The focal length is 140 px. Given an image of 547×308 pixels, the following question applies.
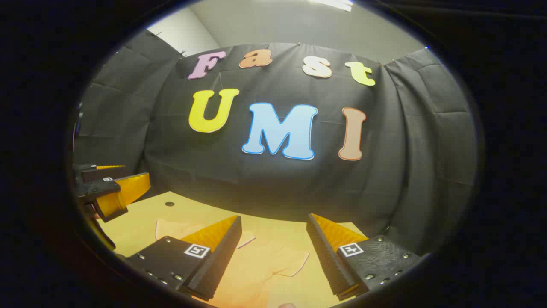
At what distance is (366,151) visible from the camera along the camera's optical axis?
585 millimetres

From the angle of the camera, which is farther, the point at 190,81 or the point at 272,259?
the point at 190,81

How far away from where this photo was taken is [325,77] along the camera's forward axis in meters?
0.62

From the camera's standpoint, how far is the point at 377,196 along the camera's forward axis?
56.8 centimetres

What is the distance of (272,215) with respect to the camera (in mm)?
630

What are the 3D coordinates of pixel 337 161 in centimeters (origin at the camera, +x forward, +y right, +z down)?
(61.0, 30.7, 2.1)

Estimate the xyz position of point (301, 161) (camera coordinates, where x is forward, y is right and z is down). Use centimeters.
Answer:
(63.1, 12.6, 2.3)

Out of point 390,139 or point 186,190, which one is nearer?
point 390,139

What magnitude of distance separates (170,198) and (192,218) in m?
0.25

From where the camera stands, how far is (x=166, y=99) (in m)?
0.72

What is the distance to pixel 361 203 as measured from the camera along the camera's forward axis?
0.59m

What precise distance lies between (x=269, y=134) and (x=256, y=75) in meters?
0.44

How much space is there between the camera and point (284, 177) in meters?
0.64

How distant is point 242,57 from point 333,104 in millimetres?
743

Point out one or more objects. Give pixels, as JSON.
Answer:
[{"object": "shirt", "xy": [265, 265]}]

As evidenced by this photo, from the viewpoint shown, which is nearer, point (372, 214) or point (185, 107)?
point (372, 214)

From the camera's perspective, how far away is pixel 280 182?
2.090 ft

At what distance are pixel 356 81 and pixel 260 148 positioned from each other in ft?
2.43
